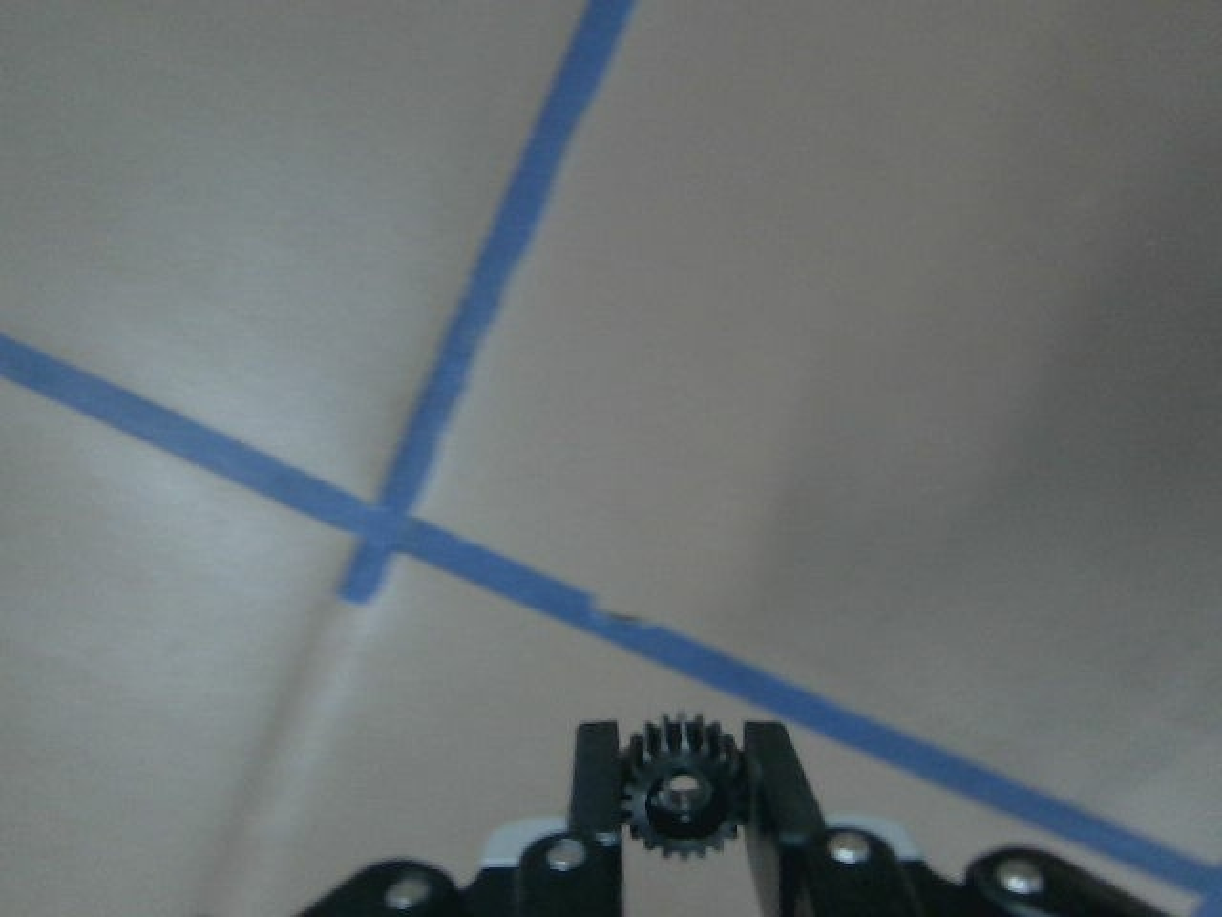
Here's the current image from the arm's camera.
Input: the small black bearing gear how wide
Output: ~0.018 metres
